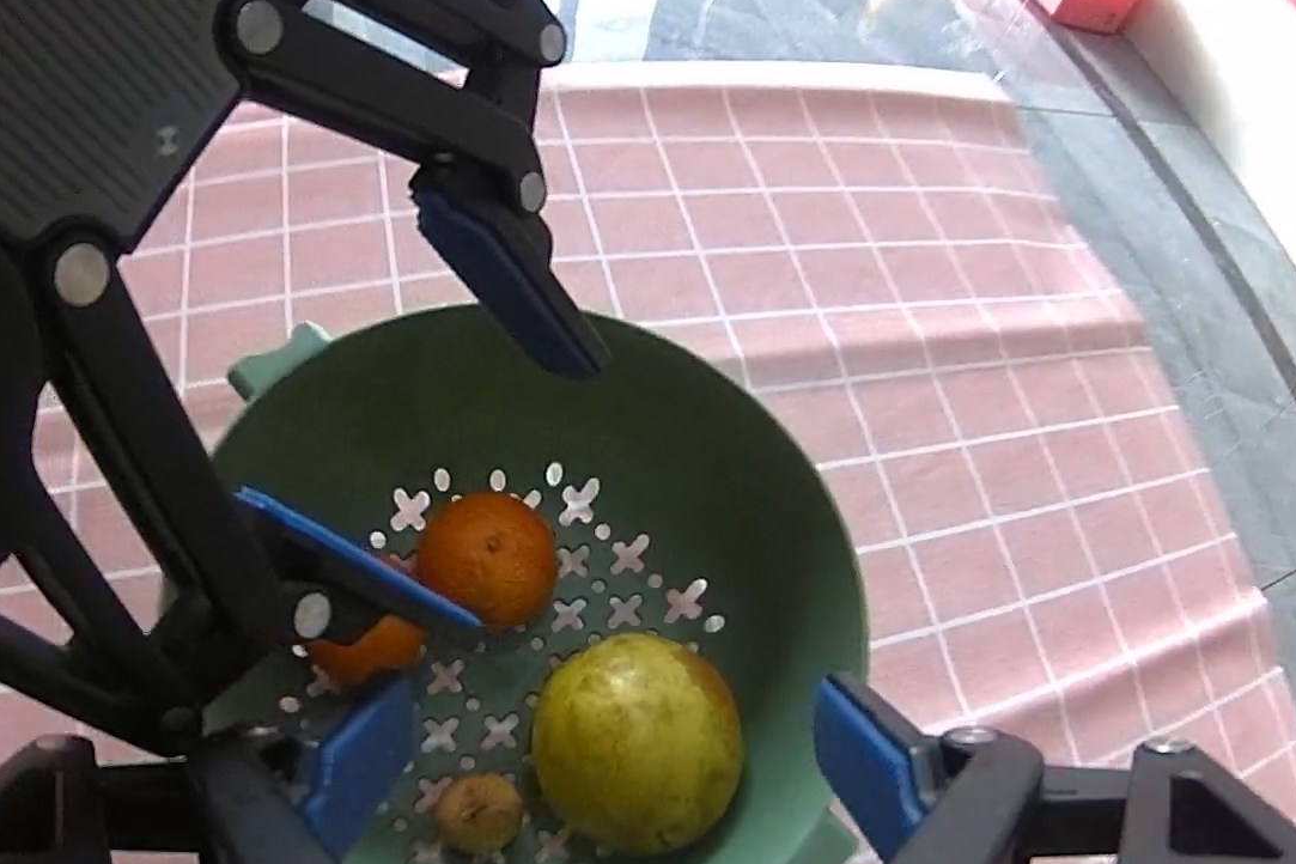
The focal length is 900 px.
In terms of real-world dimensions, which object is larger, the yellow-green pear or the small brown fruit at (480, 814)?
the yellow-green pear
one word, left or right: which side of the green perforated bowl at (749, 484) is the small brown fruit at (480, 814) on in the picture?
left
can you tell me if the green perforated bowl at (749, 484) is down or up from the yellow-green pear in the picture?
up
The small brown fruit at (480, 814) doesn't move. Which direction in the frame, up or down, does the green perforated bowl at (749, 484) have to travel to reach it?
down
